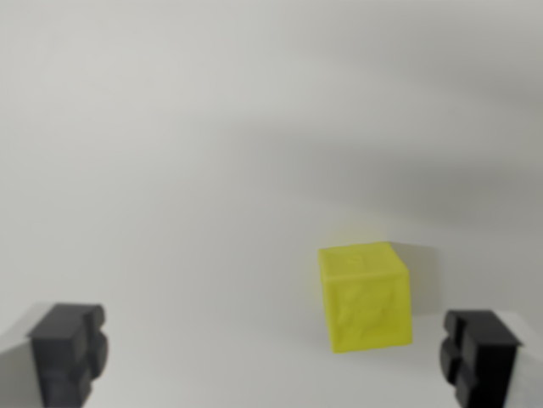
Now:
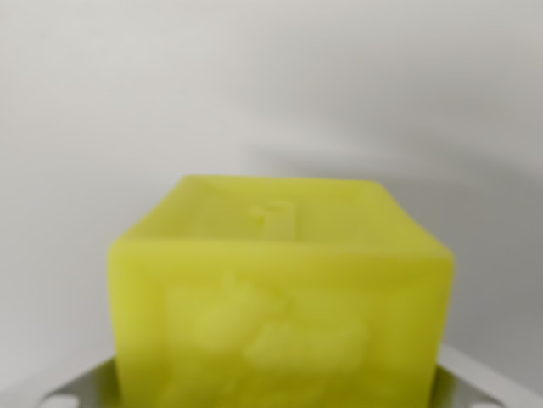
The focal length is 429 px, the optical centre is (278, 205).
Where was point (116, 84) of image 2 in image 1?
[266, 229]
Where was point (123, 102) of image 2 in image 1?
[270, 236]
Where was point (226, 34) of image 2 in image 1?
[319, 197]
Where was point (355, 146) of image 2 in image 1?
[393, 239]
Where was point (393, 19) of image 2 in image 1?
[403, 176]
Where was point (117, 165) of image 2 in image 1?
[269, 267]
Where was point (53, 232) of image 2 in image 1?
[238, 307]
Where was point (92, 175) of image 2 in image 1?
[256, 275]
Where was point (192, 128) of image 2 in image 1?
[306, 243]
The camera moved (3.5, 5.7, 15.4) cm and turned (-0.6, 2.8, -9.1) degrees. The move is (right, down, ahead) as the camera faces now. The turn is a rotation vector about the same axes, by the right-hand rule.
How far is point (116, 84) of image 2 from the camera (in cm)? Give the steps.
Same point in image 1: (266, 229)
Lens distortion: small
Without the rotation = (266, 229) rotated by (0.6, -2.8, 9.1) degrees = (242, 221)
Shift in y = 221 - 84 = 137 px
Pixels from centre = 221 - 205 = 16 px
Depth = (focal length * move down - pixels from centre * move ahead) / shift = (429 * 5.7 - 16 * 15.4) / 137 = (2445.3 - 246.4) / 137 = 2198.9 / 137 = 16.1 cm
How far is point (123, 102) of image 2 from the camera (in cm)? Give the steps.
Same point in image 1: (270, 236)
Lens distortion: small
Without the rotation = (270, 236) rotated by (0.6, -2.8, 9.1) degrees = (245, 228)
Shift in y = 228 - 102 = 126 px
Pixels from centre = 228 - 205 = 23 px
Depth = (focal length * move down - pixels from centre * move ahead) / shift = (429 * 5.7 - 23 * 15.4) / 126 = (2445.3 - 354.2) / 126 = 2091.1 / 126 = 16.6 cm
